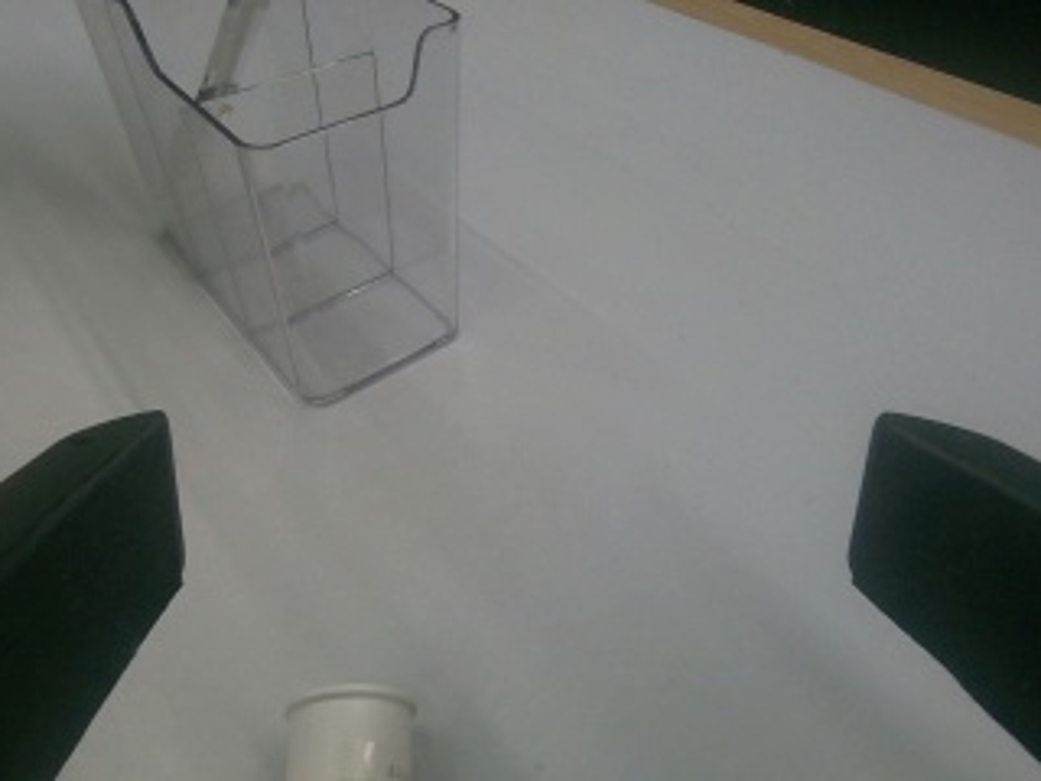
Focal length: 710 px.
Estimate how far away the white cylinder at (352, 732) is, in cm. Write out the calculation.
Real size ≈ 2.3 cm
Edges: (291, 732), (411, 732)
Apparent size = 411 - 291 = 120 px
Distance from the camera = focal length × real size / apparent size = 710 × 2.3 / 120 = 13.6 cm
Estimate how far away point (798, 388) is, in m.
0.22
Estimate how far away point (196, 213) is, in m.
0.21
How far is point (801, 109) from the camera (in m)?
0.35
